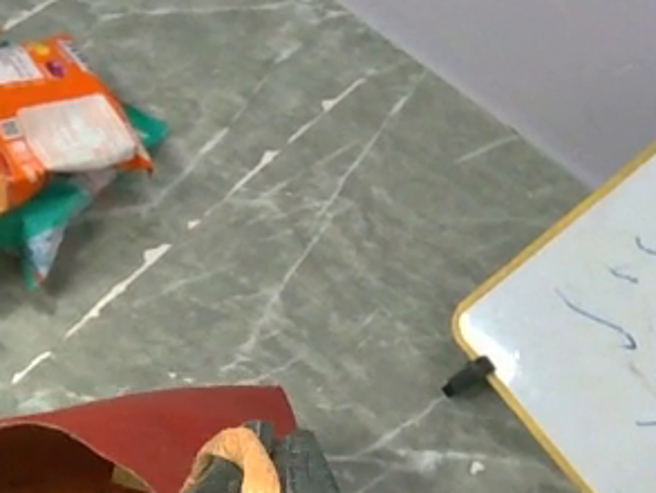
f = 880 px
what is distance of pixel (395, 227) to the camera

0.659 metres.

Give me the direct distance from pixel (408, 19) to pixel (507, 314).

0.286 metres.

Please determine whether pixel (507, 314) is closer to the camera than pixel (408, 19).

Yep.

